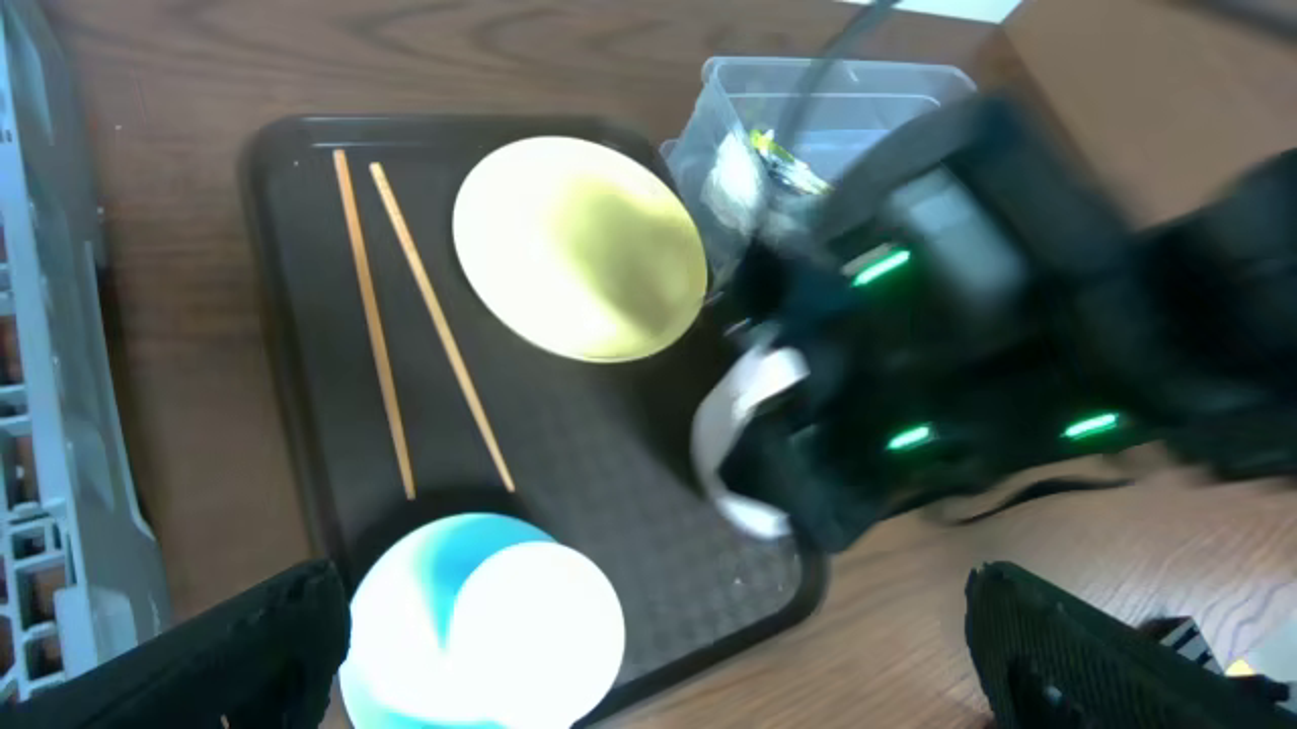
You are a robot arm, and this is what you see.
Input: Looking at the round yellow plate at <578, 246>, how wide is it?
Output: around 18.5 cm
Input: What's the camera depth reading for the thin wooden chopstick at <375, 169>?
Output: around 44.1 cm
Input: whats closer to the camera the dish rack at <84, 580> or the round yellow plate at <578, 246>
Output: the dish rack
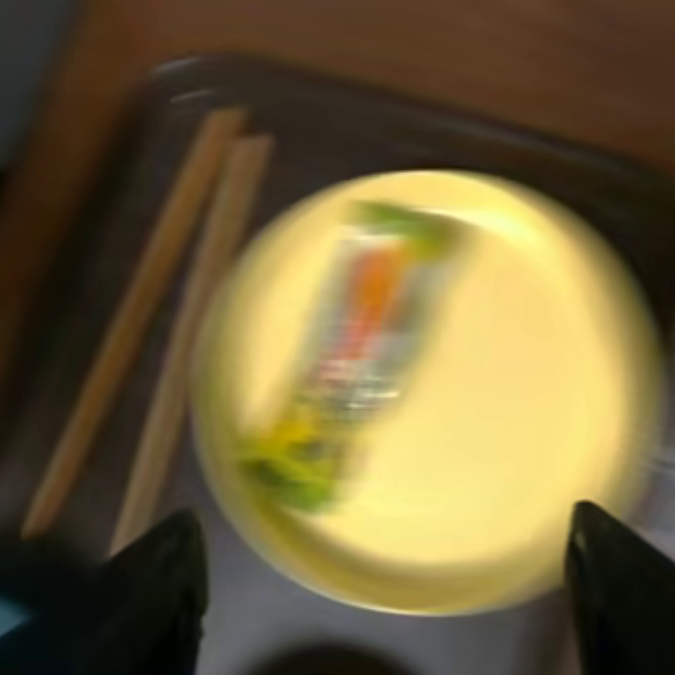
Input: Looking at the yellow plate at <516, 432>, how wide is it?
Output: around 19.8 cm
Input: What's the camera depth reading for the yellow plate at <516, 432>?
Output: around 25.7 cm
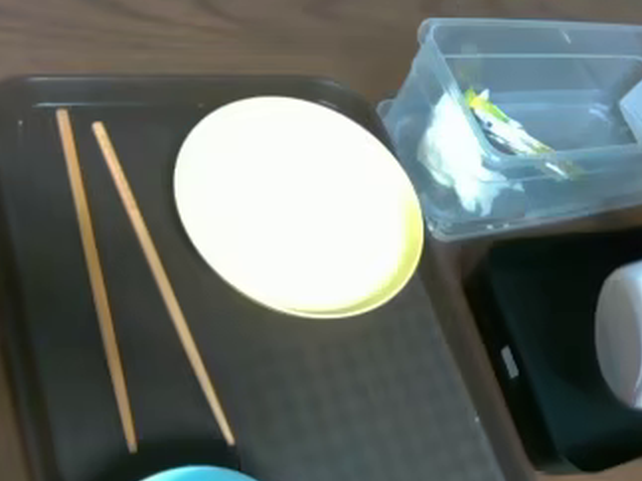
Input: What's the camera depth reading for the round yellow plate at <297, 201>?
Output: around 47.9 cm
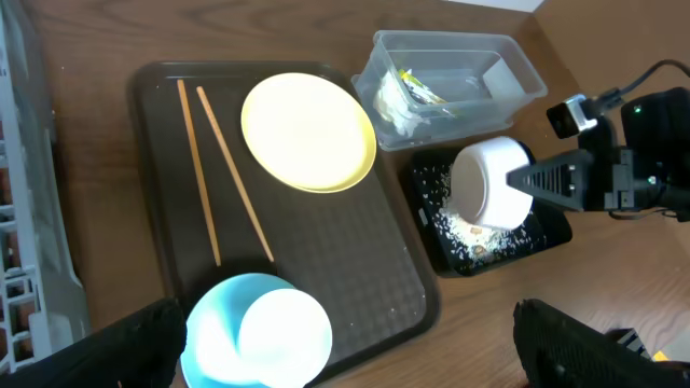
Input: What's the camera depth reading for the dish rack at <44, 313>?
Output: around 21.9 cm
